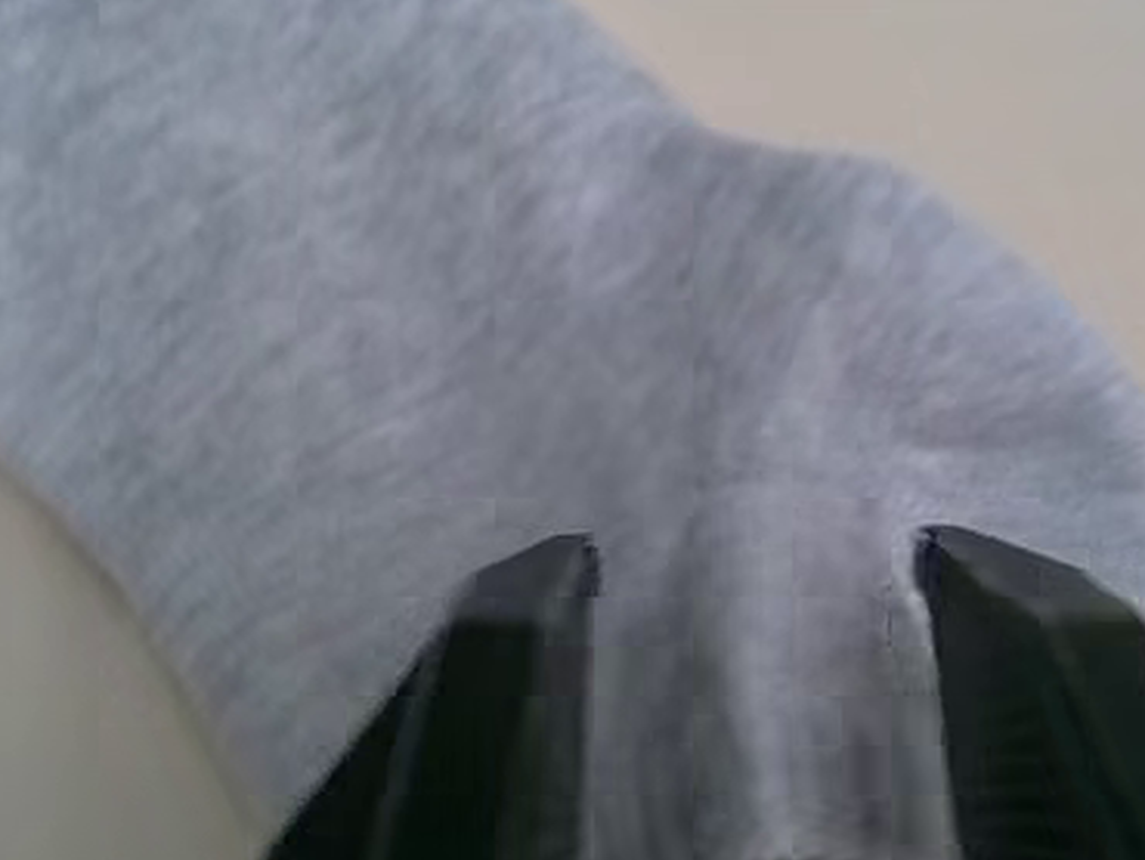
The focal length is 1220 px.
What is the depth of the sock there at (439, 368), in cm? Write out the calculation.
Real size ~ 8.8 cm
Opposite edges: (214, 731), (629, 64)
Apparent size = sqrt((629 - 214)**2 + (731 - 64)**2) = 786 px
Depth = focal length * real size / apparent size = 1220 * 8.8 / 786 = 13.7 cm
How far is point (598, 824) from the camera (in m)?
0.098
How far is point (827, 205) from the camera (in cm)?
12.2
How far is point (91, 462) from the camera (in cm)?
13.4
